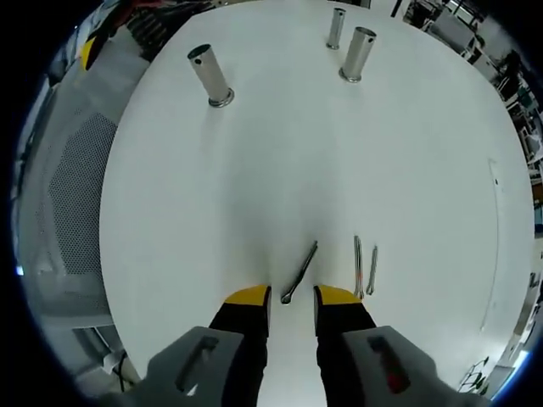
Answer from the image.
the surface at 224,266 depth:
4.9 inches
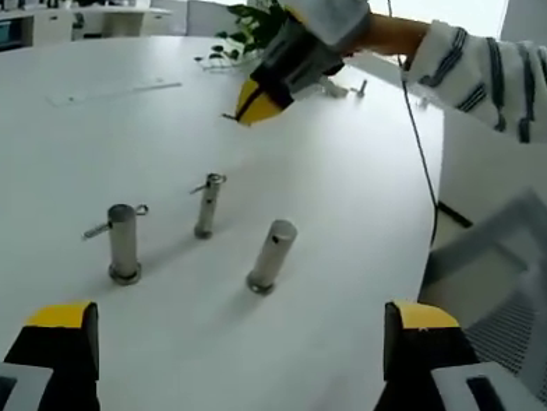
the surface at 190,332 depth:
7.6 inches
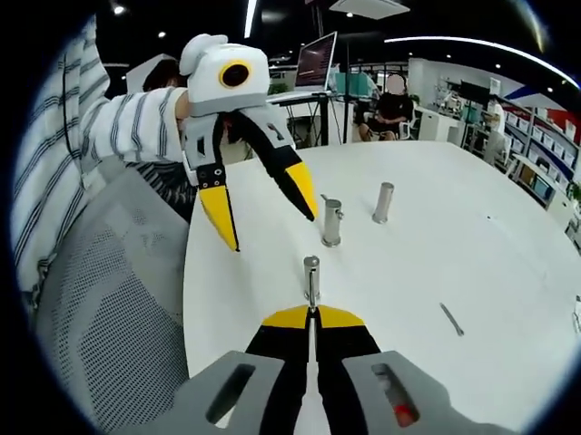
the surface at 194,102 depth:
4.8 inches
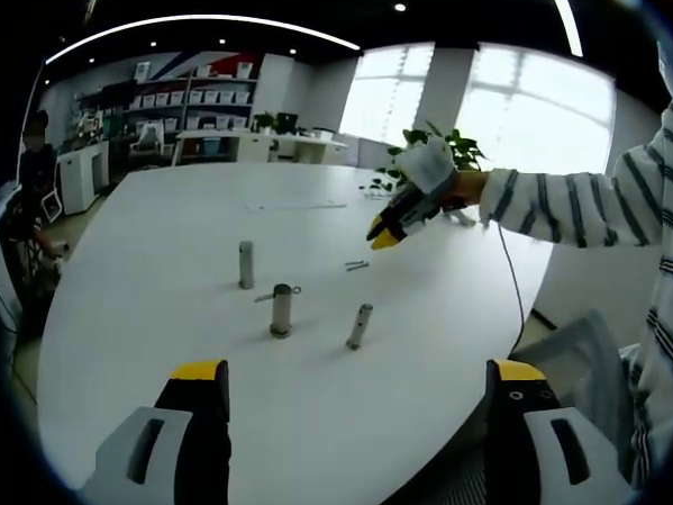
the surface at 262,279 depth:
13.5 inches
